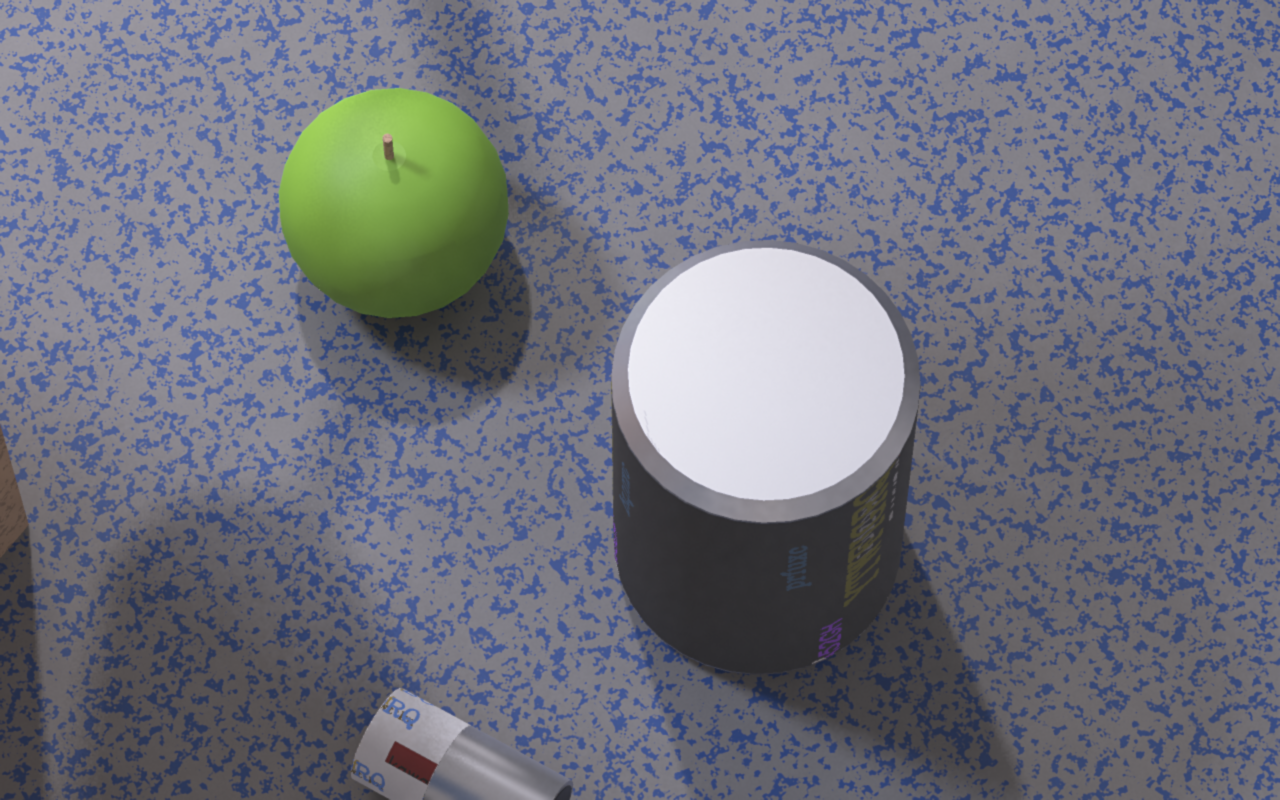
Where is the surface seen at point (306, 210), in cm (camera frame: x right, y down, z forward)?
(-8.5, -4.8, 133.8)

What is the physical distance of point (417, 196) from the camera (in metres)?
1.331

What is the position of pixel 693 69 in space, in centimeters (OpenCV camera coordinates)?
(1.4, -8.9, 140.5)

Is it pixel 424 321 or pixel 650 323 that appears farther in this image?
pixel 424 321

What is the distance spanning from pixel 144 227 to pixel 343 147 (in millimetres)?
77

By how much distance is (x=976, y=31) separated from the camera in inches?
55.50

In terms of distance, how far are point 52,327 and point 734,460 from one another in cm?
22.5

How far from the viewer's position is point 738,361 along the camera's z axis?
1250 millimetres

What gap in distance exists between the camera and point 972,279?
138.0 centimetres

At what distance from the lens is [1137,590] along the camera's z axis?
134.5 centimetres

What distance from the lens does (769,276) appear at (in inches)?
49.57

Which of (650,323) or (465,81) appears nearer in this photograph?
(650,323)

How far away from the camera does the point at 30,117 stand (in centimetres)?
140.0

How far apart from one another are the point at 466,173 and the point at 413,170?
1.4cm

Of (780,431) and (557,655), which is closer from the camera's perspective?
(780,431)

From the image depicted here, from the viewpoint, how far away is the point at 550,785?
4.258 feet

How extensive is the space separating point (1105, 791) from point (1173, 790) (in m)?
0.017

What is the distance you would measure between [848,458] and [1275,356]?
17.8 cm

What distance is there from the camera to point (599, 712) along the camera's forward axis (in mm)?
1331

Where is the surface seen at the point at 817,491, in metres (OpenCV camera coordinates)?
(0.042, 0.022, 1.237)

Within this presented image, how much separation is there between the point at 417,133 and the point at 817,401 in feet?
0.496
